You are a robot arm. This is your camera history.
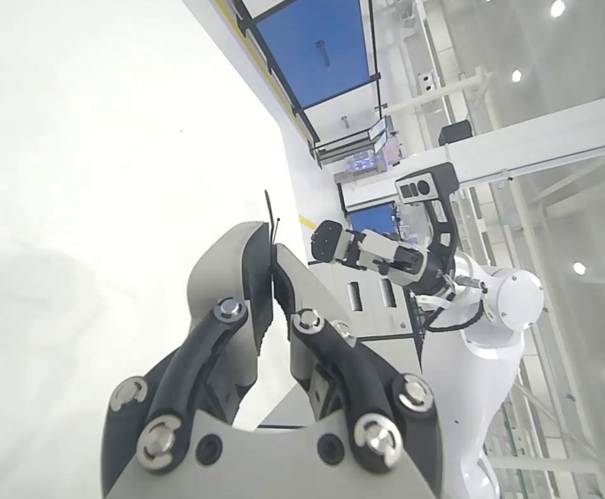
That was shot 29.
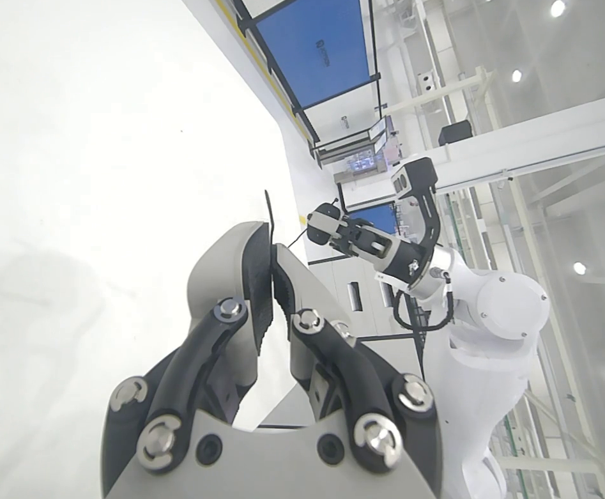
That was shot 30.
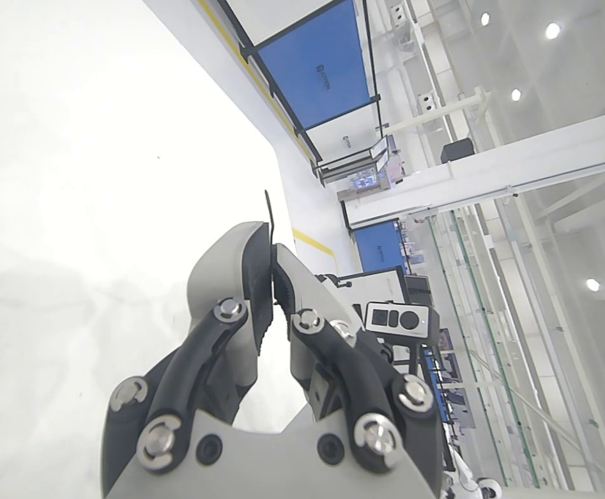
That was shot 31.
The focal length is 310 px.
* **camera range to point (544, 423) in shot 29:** 15.9 ft.
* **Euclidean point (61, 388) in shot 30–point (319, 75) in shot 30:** 10.9 ft.
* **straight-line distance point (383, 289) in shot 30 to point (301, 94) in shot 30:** 8.7 ft.
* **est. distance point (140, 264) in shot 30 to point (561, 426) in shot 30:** 20.4 ft.
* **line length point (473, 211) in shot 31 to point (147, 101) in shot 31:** 19.5 ft.
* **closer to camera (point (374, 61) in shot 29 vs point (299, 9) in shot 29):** Point (299, 9) in shot 29.
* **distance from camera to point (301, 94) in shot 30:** 10.3 ft.
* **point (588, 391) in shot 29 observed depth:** 14.1 ft.
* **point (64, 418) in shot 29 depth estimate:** 0.5 ft.
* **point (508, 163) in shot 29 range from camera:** 12.4 ft.
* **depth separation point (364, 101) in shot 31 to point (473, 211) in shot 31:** 7.2 ft.
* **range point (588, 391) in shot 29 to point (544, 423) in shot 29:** 3.1 ft.
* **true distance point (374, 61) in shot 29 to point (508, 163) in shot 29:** 7.1 ft.
